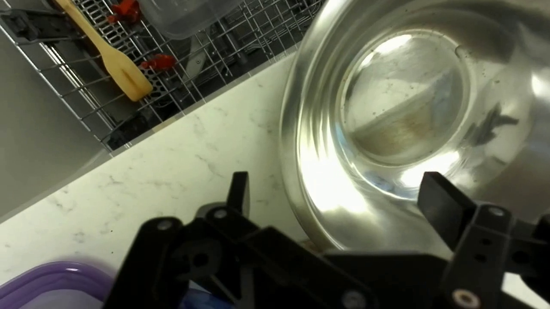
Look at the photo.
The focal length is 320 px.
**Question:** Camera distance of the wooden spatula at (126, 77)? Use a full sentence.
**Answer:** The wooden spatula at (126, 77) lies at roughly 61.5 cm from the camera.

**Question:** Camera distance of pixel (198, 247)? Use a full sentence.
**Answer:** Pixel (198, 247) lies at roughly 11.2 cm from the camera.

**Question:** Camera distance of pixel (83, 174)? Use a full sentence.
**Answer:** Pixel (83, 174) lies at roughly 29.4 cm from the camera.

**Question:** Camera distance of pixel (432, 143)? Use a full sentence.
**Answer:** Pixel (432, 143) lies at roughly 32.5 cm from the camera.

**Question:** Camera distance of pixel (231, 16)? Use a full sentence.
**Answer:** Pixel (231, 16) lies at roughly 59.3 cm from the camera.

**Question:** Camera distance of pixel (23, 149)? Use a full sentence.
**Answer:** Pixel (23, 149) lies at roughly 51.0 cm from the camera.

